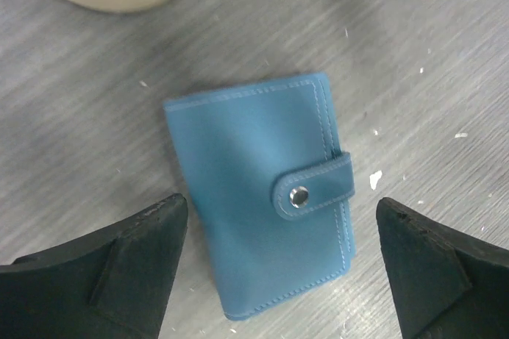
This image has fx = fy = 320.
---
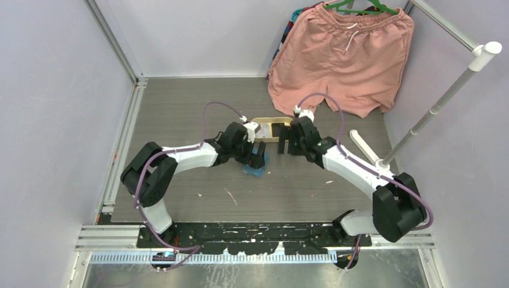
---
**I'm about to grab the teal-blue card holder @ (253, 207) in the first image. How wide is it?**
Approx. 7.6 centimeters

